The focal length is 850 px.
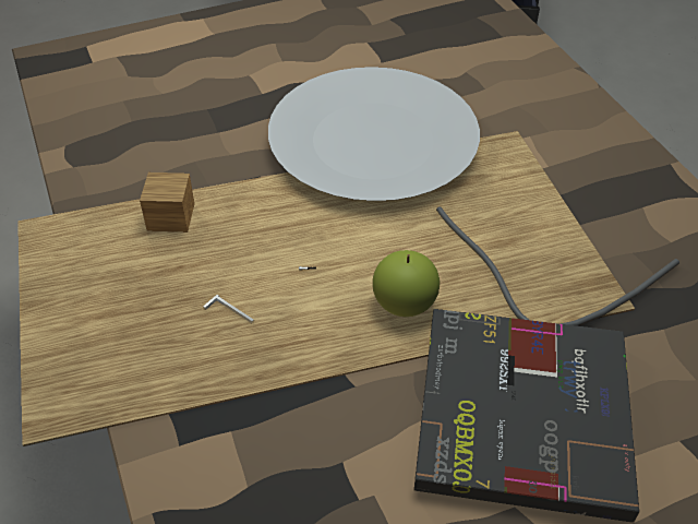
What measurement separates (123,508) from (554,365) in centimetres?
92.9

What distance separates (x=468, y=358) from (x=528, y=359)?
0.056 meters

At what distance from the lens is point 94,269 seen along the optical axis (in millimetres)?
896

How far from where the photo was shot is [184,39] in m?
1.199

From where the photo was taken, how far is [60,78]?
1.135m

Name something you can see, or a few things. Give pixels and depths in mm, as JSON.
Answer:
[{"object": "box", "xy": [528, 416], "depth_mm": 754}, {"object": "cube", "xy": [167, 202], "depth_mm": 902}, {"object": "plate", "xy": [373, 133], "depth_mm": 1047}]

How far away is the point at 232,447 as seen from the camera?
2.480 ft

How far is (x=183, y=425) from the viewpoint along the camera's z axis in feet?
2.528

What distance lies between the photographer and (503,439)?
2.420 ft

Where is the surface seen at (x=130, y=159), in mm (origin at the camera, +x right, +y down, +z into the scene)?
(-265, -123, 1022)

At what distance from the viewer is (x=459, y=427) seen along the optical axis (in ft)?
2.445

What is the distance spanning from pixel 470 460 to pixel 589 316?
21.8cm

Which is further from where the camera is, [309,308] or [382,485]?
[309,308]

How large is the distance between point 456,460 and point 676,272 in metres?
0.349

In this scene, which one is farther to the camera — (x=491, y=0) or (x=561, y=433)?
(x=491, y=0)

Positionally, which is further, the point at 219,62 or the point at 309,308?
the point at 219,62

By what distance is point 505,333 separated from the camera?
0.816 m

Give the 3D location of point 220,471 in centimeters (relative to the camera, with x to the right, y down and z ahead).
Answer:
(-11.2, 18.3, 74.0)
